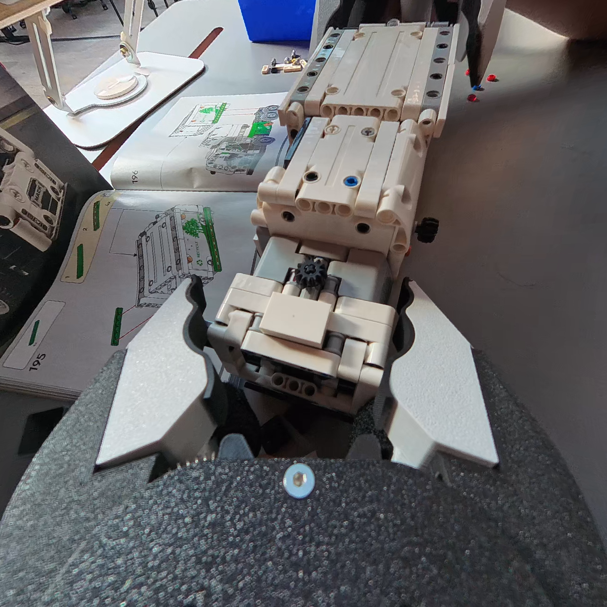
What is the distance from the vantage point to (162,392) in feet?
0.23

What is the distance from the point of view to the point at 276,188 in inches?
4.07

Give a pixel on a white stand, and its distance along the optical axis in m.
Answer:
(125,85), 0.358 m

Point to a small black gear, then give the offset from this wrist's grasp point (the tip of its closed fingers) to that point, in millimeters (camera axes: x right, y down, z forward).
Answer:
(310, 271), offset (3, 1, -47)

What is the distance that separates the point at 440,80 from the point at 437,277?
11.4 centimetres

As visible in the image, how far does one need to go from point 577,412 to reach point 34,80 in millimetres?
3984

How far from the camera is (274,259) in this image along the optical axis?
0.12 m

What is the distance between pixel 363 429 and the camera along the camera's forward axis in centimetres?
10.6

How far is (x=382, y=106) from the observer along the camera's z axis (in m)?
0.12

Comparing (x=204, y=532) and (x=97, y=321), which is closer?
(x=204, y=532)

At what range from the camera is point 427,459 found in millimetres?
62

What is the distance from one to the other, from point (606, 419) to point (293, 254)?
0.619ft

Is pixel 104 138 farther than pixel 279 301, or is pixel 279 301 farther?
pixel 104 138

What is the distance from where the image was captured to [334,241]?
0.12 metres

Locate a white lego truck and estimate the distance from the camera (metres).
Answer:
[348,184], 0.101 metres

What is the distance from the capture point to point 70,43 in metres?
2.79

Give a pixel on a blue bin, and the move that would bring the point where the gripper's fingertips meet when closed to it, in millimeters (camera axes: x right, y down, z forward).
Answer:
(276, 16), offset (-40, -404, 219)

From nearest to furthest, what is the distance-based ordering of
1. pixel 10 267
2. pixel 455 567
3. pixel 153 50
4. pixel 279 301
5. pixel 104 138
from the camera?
1. pixel 455 567
2. pixel 279 301
3. pixel 10 267
4. pixel 104 138
5. pixel 153 50

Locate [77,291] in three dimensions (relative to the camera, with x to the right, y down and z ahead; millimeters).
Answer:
(-184, -10, 208)

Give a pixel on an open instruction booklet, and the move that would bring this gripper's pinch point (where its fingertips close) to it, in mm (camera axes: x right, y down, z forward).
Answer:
(164, 262), offset (-114, -19, 56)

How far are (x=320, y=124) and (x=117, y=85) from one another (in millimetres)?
427

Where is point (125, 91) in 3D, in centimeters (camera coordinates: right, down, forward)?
(-24.7, -29.3, 35.2)
